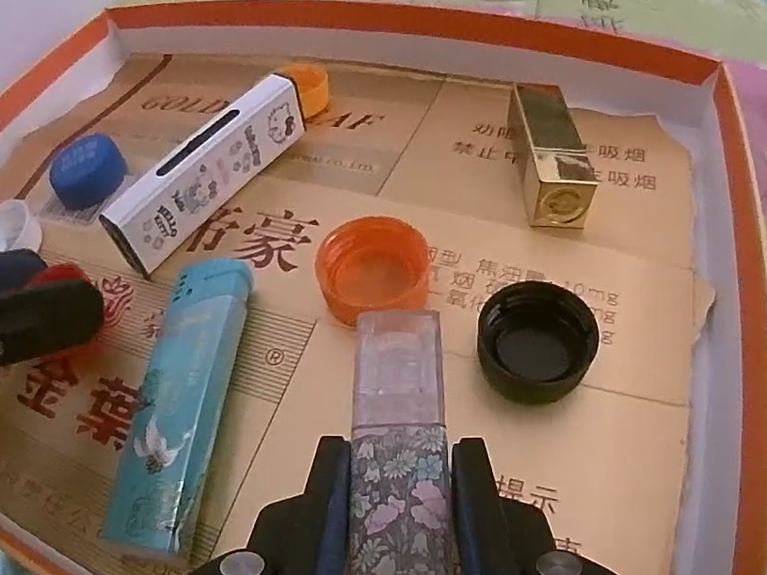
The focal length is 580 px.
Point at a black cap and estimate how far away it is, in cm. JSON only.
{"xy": [539, 336], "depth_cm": 14.5}
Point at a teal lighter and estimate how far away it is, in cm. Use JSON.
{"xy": [163, 464], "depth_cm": 12.1}
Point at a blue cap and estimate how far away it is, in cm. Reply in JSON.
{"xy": [89, 167], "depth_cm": 18.3}
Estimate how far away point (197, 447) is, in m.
0.12
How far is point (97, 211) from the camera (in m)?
0.19
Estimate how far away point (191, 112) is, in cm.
22.8
